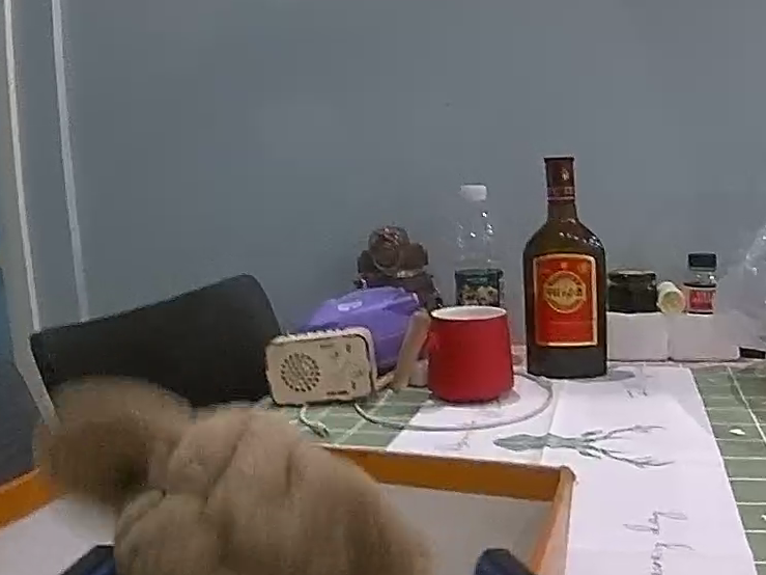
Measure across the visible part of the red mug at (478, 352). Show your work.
Actual size ≈ 8.3 cm
Endpoints: (428, 356), (510, 351)
Size in the image = √((510 - 428)² + (356 - 351)²) = 82 px
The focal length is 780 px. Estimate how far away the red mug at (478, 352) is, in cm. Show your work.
Depth = focal length · actual size / size in the image = 780 · 8.3 / 82 = 79.0 cm
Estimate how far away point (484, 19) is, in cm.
93.6
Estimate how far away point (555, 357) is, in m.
0.837
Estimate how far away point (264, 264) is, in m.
1.126
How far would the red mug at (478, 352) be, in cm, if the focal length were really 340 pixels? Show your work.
Depth = focal length · actual size / size in the image = 340 · 8.3 / 82 = 34.4 cm
